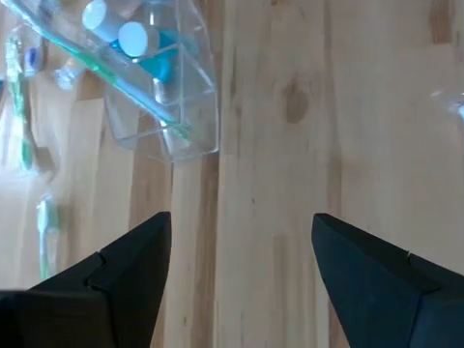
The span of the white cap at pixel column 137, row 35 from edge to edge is 3 centimeters.
